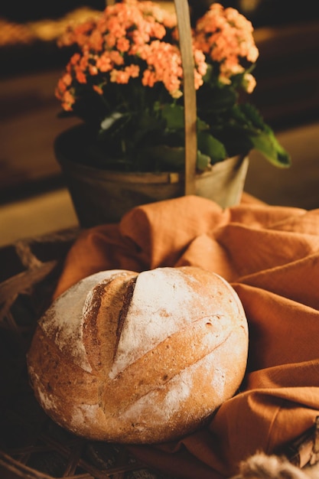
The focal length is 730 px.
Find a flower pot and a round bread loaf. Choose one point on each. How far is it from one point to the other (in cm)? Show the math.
Flower pot: pixel (134, 186), depth ~ 84.8 cm
Round bread loaf: pixel (139, 353), depth ~ 66.8 cm
Difference in the image plane ~ 16.7 cm
Depth difference = 84.8 - 66.8 = 18.0 cm
Total distance = sqrt(difference in the image plane**2 + depth difference**2) = sqrt(16.7**2 + 18.0**2) = 24.6 cm
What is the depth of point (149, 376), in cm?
66.2
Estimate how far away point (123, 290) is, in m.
0.722
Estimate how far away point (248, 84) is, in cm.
89.5
